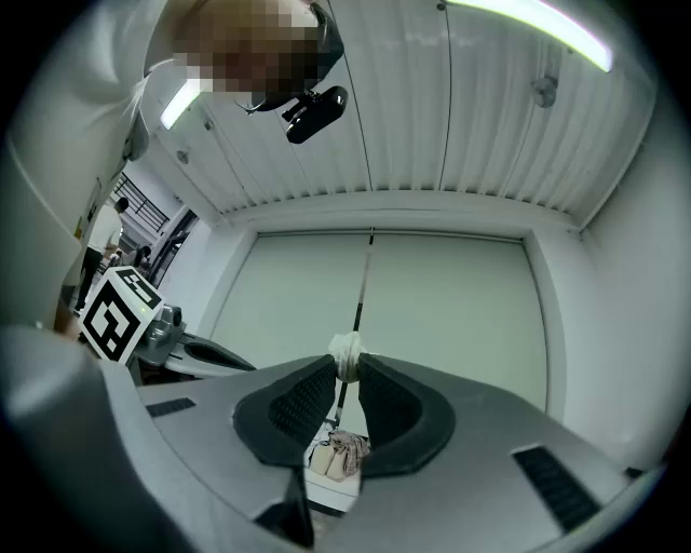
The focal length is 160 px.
Input: Depth reading at the point at (474, 280)? Use m. Roughly is fine.
Output: 1.3 metres
Input: In this image, which is closer: the point at (226, 144) or the point at (328, 421)?
Output: the point at (328, 421)
Input: Estimate how far from the lens the point at (246, 211) is. Use m. Roughly is fine.
Output: 2.3 metres
Input: Depth of the point at (242, 205) from the viewer? Use m. Roughly is fine.
Output: 2.3 metres
Input: Which is closer to where the photo was taken from, the point at (278, 204) or the point at (332, 367)?
Output: the point at (332, 367)
